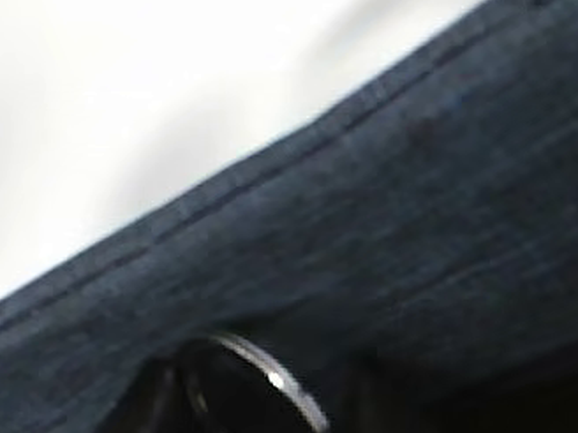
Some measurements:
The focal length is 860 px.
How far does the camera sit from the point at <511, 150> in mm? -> 84
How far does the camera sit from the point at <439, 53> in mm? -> 85
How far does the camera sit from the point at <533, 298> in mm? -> 92
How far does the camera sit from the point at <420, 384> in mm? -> 100
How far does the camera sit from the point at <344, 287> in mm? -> 96
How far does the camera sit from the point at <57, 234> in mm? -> 335
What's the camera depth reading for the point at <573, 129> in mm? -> 82
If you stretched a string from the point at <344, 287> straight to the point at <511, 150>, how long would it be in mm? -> 24
